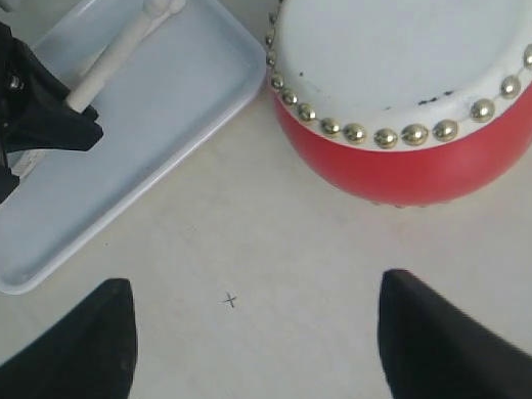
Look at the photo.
1. By how much, and which way, is the white tray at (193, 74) off to the side of the gripper (meters)?
0.039 m to the left
2. how far do I still have to push forward to be even with the drum
[meters]
0.106 m
3. Which way must you shift to be aligned with the drumstick at (164, 4): left or right?
Left
4. Left or right of the gripper: the drum?
Right
5. What up/down adjustment of the end effector, in its own frame, centers it on the white tray (meters)?
0.010 m up
6. In the wrist-mounted camera's picture, how far above or below the tool's aim does the drum appear (meters)?
0.045 m up
